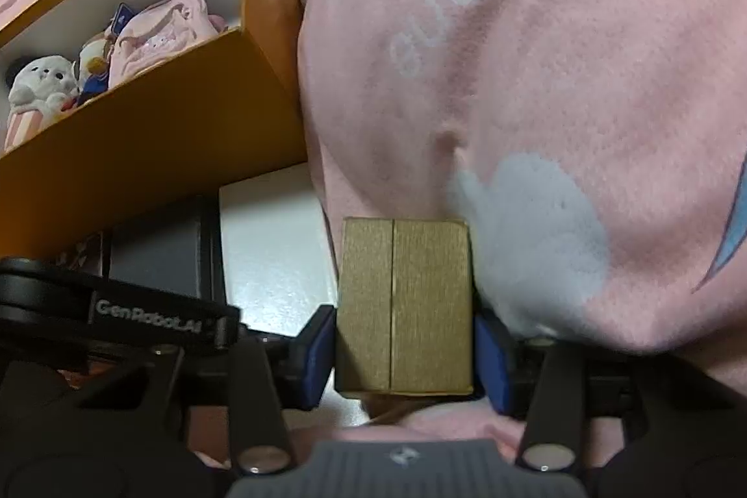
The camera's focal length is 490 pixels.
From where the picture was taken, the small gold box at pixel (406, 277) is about 12 cm away.
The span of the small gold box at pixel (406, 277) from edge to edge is 3 cm.
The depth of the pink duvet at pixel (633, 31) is 9 cm.
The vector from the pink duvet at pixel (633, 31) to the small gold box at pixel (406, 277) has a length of 8 cm.
